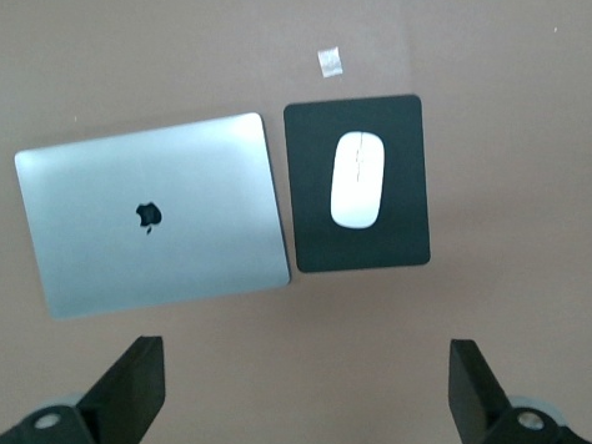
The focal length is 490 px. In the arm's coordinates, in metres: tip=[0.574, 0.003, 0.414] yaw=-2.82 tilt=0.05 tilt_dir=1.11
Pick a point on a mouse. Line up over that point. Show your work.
Mouse: pixel (359, 178)
Where the gripper would land: (341, 177)
Offset right in the picture ≈ 0.021 m
Offset up in the picture ≈ -0.002 m
Picture right, in the arm's axes = (cos(yaw), sin(yaw)) = (cos(-2.82), sin(-2.82)) = (-0.949, -0.316)
Picture up, in the arm's axes = (-sin(yaw), cos(yaw)) = (0.316, -0.949)
Move = offset right × picture right + offset up × picture up = 0.021 × (-0.949, -0.316) + (-0.002) × (0.316, -0.949) = (-0.021, -0.005) m
Target = tip + move = (0.574, 0.003) + (-0.021, -0.005) = (0.553, -0.002) m
Length of the move = √((-0.021)² + (-0.005)²) = 0.022 m
Lined up to begin with (within 0.02 m)? 0.022 ≥ 0.02, so no
